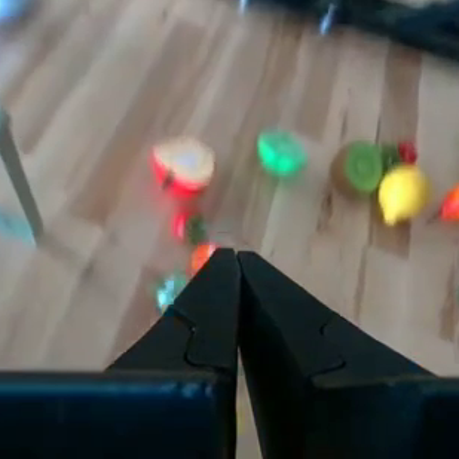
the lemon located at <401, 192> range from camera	17 in
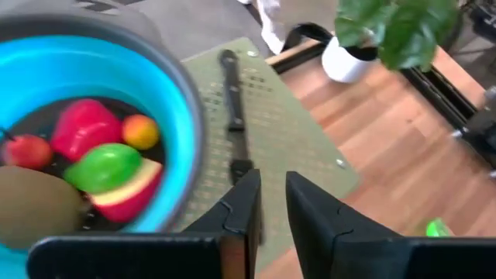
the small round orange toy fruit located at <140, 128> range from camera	9 in
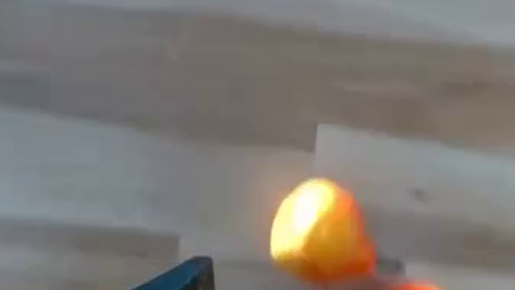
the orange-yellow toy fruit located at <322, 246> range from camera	5 in
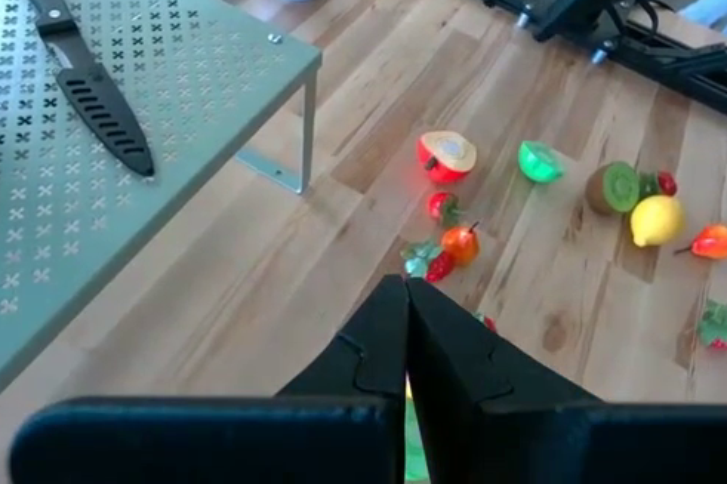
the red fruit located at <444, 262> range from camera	15 in
